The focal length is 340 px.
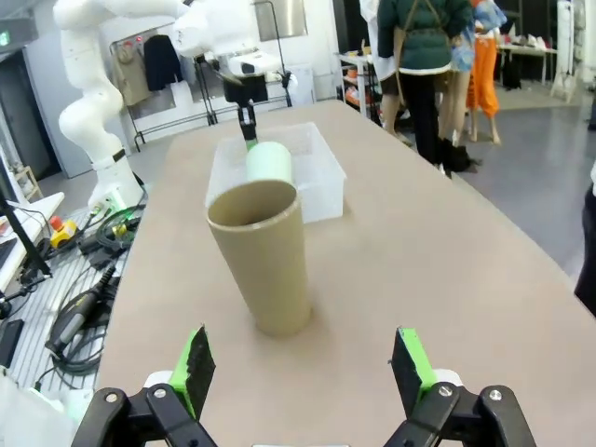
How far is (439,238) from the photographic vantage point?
45.4cm

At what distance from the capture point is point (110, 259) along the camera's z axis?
77.5 cm

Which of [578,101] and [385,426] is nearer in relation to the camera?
[385,426]

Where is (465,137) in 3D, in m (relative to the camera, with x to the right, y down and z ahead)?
(1.479, -0.866, 2.737)

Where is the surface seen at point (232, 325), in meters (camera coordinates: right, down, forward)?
(-0.083, 0.110, 0.387)

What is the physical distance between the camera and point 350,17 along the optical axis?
3506 millimetres

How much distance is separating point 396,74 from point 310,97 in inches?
77.53

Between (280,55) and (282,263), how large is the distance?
13.057ft

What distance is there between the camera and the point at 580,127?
279.7 cm

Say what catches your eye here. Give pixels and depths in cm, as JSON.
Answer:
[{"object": "brown cup", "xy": [263, 262], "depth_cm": 28.6}]

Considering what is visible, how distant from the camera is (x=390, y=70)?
207.0 centimetres

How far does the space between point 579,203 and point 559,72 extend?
12.830 feet

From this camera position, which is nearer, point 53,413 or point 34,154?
point 53,413

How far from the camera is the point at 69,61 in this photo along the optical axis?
68.1 centimetres

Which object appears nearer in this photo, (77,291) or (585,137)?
(77,291)

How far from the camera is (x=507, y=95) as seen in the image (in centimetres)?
373.9

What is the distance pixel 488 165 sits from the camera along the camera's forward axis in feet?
7.479

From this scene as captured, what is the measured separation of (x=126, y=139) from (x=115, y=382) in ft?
12.978
